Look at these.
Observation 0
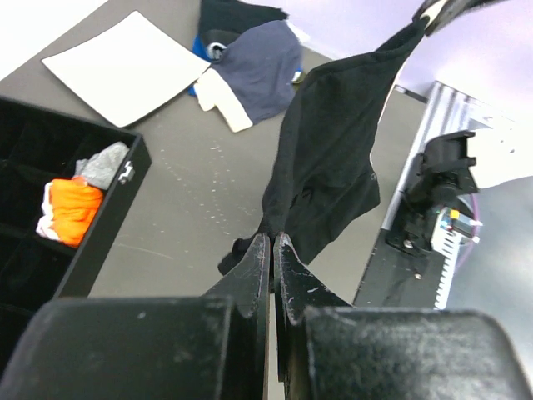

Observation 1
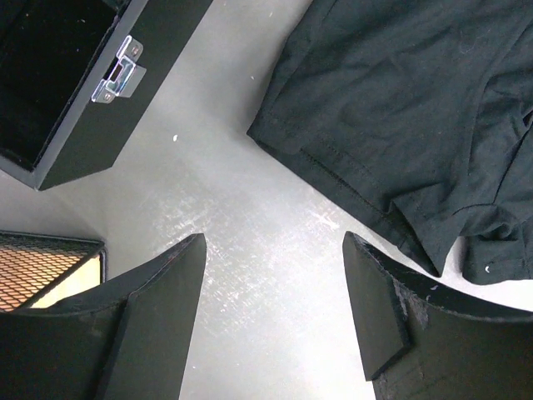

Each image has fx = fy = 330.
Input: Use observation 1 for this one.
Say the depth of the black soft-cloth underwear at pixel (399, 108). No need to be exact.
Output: 0.21 meters
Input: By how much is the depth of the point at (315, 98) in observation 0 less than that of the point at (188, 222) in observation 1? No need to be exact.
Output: 0.06 meters
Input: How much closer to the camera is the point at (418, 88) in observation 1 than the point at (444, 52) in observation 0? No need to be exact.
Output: 0.44 meters
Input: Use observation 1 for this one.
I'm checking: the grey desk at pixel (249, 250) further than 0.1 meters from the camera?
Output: Yep
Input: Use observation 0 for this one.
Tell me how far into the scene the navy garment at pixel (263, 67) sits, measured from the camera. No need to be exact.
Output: 0.59 meters
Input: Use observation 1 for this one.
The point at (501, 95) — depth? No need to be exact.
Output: 0.21 meters
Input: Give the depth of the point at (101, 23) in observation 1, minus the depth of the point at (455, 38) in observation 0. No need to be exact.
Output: -0.43 meters
